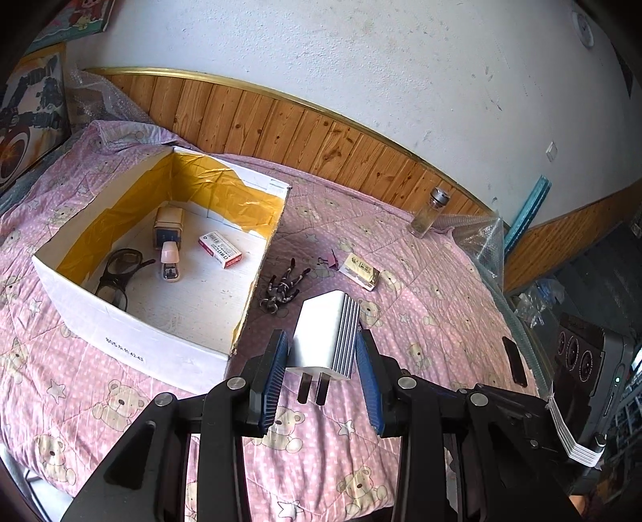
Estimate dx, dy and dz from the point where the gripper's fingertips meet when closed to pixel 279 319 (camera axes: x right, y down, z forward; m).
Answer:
(-0.058, 0.032, 0.215)

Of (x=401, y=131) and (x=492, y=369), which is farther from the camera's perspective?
(x=401, y=131)

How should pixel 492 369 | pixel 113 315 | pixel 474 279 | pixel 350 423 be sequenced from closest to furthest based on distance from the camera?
pixel 113 315
pixel 350 423
pixel 492 369
pixel 474 279

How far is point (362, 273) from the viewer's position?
46.8 cm

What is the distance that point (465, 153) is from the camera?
730mm

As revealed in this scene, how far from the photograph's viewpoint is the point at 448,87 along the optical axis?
548 mm

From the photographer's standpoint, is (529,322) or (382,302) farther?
(529,322)

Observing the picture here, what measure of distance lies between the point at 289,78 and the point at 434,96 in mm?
453

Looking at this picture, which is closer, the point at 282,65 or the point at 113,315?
the point at 113,315

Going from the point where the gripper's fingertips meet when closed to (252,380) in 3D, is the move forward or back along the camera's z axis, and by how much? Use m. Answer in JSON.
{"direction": "back", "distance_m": 0.048}

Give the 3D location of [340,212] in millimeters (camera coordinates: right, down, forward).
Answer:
(54, -166, 672)

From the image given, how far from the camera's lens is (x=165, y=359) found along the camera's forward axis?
6.67 inches

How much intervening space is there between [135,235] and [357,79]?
2.198ft

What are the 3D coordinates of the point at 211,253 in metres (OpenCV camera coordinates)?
(-0.173, -0.030, 0.362)

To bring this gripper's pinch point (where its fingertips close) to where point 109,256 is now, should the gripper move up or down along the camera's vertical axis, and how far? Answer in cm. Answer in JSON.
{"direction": "up", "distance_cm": 5.7}

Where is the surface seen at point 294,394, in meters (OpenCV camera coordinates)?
(-0.032, 0.148, 0.274)

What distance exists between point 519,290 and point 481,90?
1.576 m

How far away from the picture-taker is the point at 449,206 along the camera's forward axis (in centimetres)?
89.4

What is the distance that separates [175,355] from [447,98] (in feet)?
3.019

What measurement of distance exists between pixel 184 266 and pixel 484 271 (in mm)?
1123

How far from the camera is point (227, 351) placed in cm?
27.5

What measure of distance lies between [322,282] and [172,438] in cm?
39.2

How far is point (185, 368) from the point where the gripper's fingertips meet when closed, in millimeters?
134

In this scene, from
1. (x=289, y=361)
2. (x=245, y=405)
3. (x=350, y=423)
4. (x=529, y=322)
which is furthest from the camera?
(x=529, y=322)

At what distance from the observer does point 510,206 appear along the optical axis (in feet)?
3.031

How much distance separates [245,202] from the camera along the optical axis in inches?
15.83

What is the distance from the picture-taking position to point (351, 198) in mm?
787
